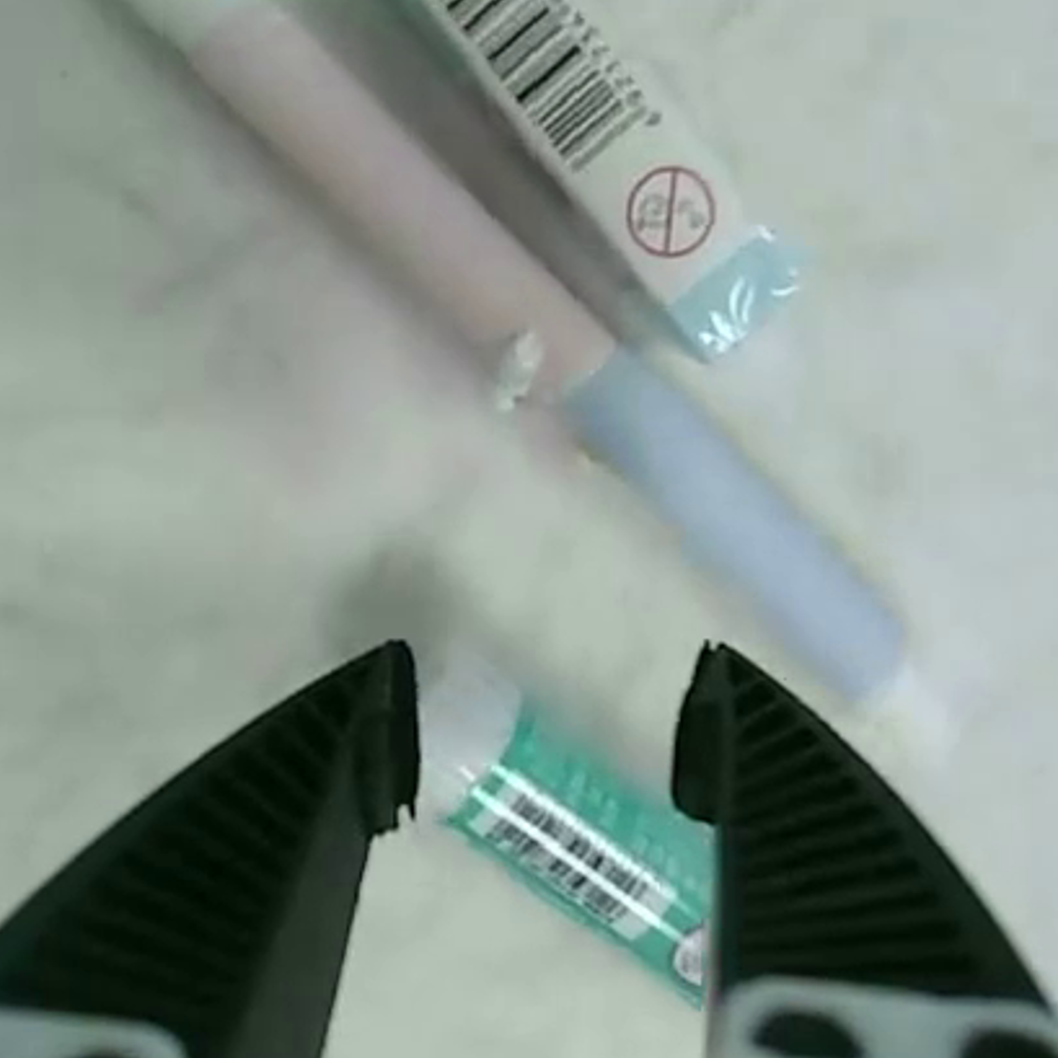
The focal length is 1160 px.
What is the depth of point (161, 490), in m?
0.15
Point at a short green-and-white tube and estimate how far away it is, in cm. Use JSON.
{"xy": [588, 854], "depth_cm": 14.7}
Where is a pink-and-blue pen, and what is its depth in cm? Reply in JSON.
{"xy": [453, 257], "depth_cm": 13.9}
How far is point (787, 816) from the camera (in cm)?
10.1
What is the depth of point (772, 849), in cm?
9.7
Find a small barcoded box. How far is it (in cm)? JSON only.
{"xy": [570, 104], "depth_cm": 13.0}
